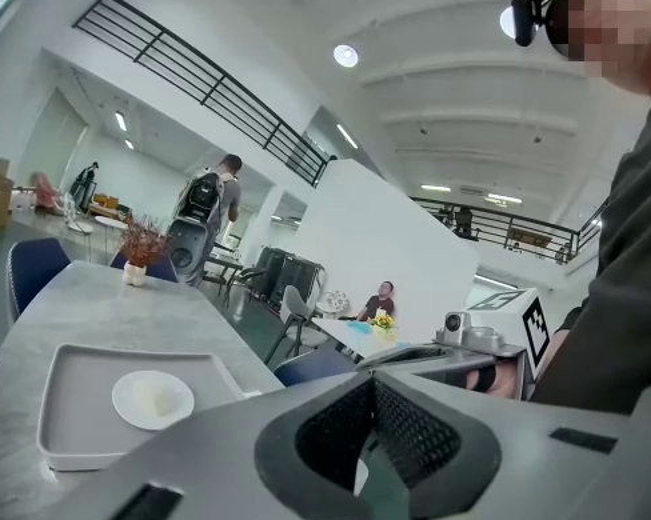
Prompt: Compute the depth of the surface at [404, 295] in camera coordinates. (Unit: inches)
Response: about 106.6 in

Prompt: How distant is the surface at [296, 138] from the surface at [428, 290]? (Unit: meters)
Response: about 4.160 m

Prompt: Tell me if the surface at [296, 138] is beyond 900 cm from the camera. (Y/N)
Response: N

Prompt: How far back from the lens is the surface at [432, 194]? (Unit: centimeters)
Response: about 662.0 cm

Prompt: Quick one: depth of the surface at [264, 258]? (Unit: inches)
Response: about 150.9 in

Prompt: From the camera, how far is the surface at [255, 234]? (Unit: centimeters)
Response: about 415.6 cm

